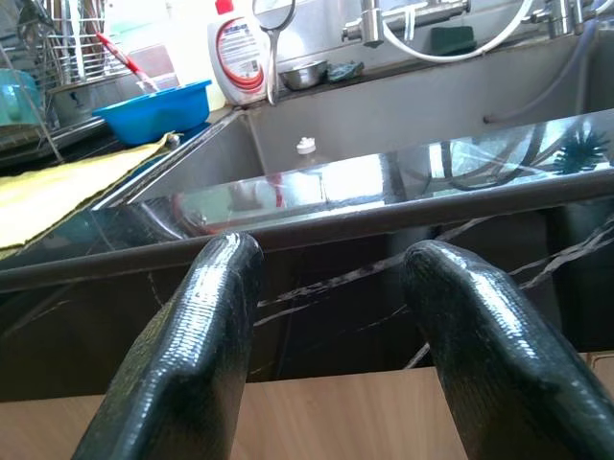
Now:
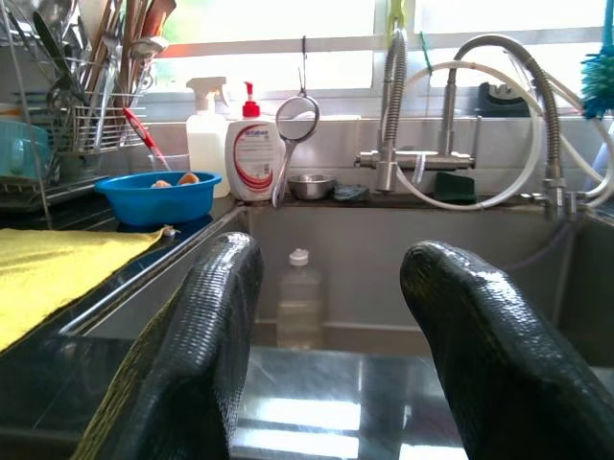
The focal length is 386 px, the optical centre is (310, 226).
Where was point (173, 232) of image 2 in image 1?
[176, 136]
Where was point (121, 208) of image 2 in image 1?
[122, 128]
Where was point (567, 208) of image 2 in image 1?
[573, 19]
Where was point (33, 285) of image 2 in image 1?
[59, 193]
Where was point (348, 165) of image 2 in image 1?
[338, 44]
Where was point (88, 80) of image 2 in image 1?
[52, 6]
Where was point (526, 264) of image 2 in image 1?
[538, 101]
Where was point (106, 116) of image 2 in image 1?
[83, 44]
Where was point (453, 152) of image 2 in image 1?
[443, 0]
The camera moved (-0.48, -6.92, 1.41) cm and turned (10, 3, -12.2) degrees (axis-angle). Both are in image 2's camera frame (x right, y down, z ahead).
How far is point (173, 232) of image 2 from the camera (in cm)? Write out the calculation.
Same point in image 1: (176, 136)
Lens distortion: small
With the camera's turn undone = (176, 136) rotated by (-10, -3, 12.2) degrees = (172, 176)
Disparity in y = 176 - 232 = -56 px
Pixels from centre = 176 - 226 = -50 px
Depth = (focal length * move down - pixels from centre * move ahead) / disparity = (386 * (-6.92) - (-50) * 1.41) / (-56) = (-2671.12 - (-70.5)) / (-56) = -2600.62 / (-56) = 46.4 cm
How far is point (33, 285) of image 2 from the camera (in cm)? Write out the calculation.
Same point in image 1: (59, 193)
Lens distortion: small
With the camera's turn undone = (59, 193) rotated by (-10, -3, 12.2) degrees = (38, 204)
Disparity in y = 204 - 285 = -81 px
Pixels from centre = 204 - 226 = -22 px
Depth = (focal length * move down - pixels from centre * move ahead) / disparity = (386 * (-6.92) - (-22) * 1.41) / (-81) = (-2671.12 - (-31.02)) / (-81) = -2640.1 / (-81) = 32.6 cm
